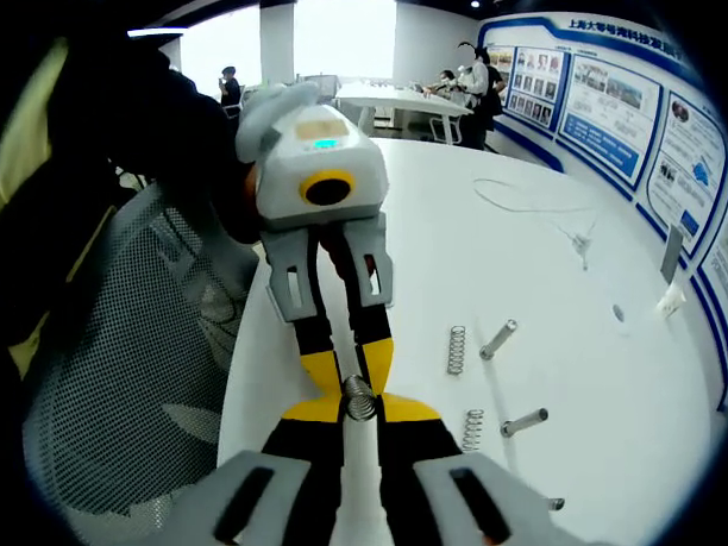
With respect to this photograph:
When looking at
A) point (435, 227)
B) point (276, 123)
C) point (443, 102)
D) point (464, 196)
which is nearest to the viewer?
point (276, 123)

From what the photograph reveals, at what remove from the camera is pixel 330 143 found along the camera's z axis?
102 millimetres

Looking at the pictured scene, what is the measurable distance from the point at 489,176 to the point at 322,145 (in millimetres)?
607

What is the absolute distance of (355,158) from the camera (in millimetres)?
106

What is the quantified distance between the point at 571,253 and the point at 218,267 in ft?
1.94

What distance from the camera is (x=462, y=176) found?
53.8 centimetres

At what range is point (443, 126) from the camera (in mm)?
1937

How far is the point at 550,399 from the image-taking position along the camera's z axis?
0.624ft

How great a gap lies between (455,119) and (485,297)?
2.33m

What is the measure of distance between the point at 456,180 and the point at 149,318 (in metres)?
0.59

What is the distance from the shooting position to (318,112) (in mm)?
111

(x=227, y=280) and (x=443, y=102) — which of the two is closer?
(x=227, y=280)

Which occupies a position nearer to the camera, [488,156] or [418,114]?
[488,156]

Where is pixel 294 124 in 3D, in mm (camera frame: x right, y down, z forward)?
(-34, -74, 105)

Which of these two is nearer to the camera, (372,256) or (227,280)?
(372,256)

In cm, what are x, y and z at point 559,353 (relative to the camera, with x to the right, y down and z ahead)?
(24.1, 9.8, 22.7)

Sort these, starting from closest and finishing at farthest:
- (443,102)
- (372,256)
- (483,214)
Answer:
(372,256)
(483,214)
(443,102)

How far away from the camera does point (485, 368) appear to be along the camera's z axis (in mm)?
221

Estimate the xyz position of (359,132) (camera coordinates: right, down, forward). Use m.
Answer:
(-0.002, -0.070, 0.111)

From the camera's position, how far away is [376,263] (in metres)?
0.16

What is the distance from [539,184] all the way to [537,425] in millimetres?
689

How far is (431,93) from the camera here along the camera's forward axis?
2.46 meters

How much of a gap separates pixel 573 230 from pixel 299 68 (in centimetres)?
440.3
